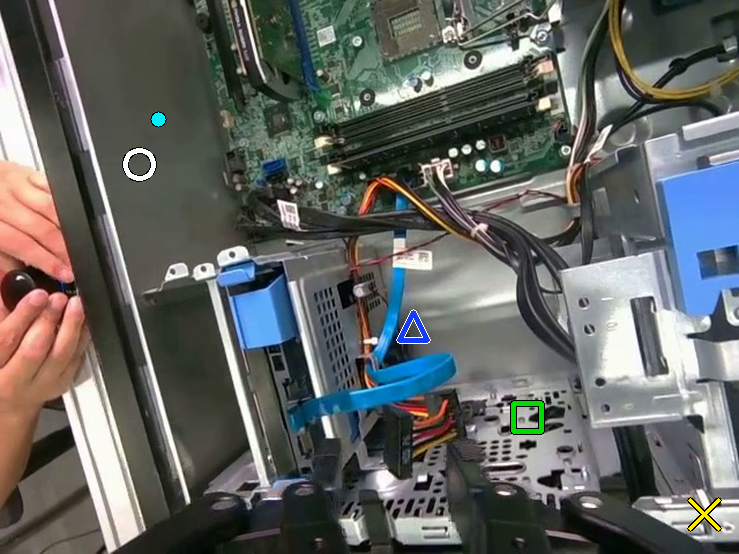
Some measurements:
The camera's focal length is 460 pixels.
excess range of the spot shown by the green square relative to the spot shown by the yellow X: 0.132 metres
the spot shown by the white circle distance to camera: 0.259 metres
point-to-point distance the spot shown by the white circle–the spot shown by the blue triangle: 0.219 metres
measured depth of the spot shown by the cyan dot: 0.291 metres
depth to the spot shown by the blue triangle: 0.359 metres
